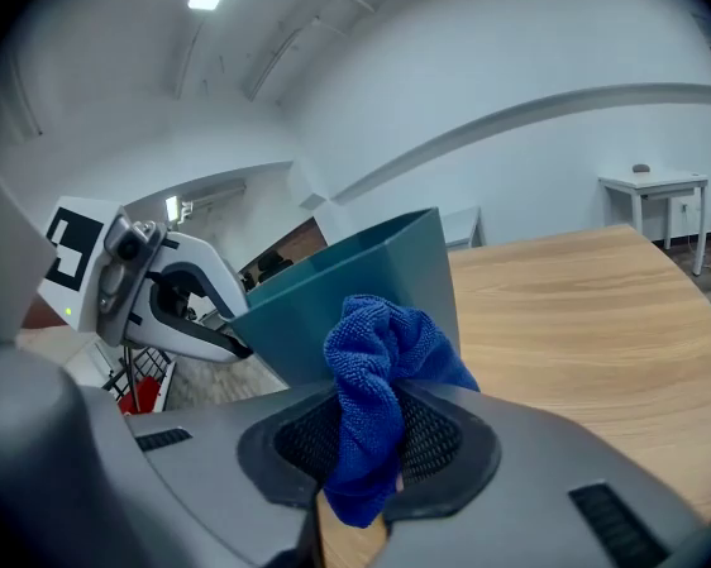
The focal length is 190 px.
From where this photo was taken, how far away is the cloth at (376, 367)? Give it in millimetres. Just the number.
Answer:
77
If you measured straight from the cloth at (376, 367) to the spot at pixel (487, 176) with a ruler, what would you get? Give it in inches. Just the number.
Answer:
82.2
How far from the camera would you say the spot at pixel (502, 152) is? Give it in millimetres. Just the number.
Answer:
1226
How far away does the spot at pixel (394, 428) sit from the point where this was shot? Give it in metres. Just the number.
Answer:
0.075
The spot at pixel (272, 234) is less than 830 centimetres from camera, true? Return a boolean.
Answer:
true
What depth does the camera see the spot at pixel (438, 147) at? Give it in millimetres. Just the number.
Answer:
1537
